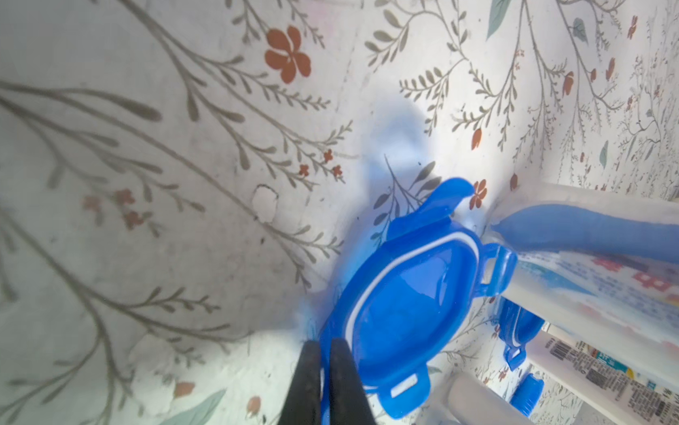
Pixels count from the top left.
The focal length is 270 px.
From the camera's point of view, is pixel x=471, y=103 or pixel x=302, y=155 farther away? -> pixel x=471, y=103
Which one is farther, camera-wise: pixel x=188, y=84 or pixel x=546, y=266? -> pixel x=546, y=266
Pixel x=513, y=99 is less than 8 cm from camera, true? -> no
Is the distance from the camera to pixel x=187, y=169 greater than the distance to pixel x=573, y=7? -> no
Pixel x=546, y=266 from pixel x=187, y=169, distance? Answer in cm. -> 16.4 cm
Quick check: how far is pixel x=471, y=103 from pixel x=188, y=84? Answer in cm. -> 11.6 cm
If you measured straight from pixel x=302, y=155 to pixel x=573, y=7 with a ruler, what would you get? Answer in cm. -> 18.0 cm
